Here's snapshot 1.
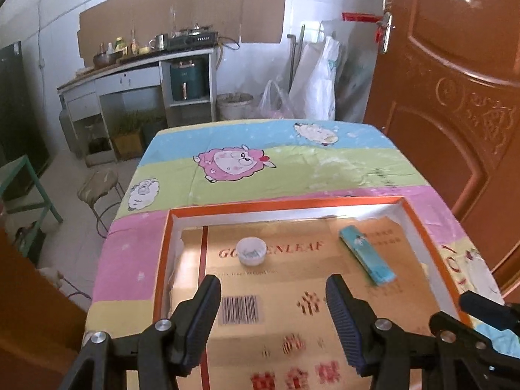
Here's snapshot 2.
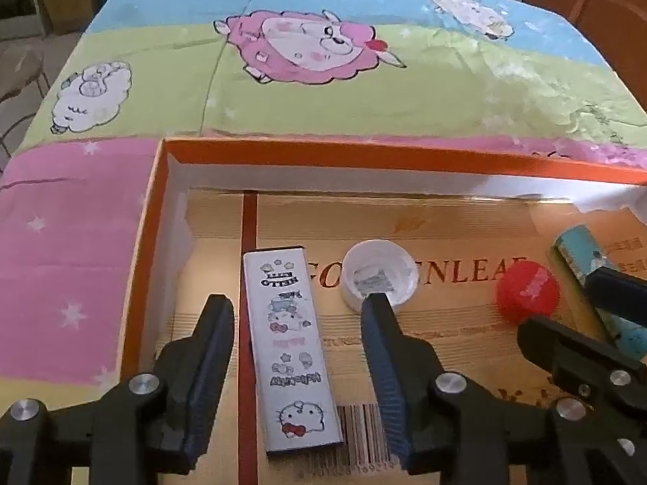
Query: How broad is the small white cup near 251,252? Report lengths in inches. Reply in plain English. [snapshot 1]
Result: For the small white cup near 251,252, the width is 1.2 inches.
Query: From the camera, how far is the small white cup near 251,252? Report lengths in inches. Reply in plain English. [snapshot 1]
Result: The small white cup near 251,252 appears at a camera distance of 9.2 inches.
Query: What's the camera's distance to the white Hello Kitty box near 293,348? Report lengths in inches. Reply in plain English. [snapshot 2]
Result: In camera coordinates, the white Hello Kitty box near 293,348 has a depth of 5.2 inches.
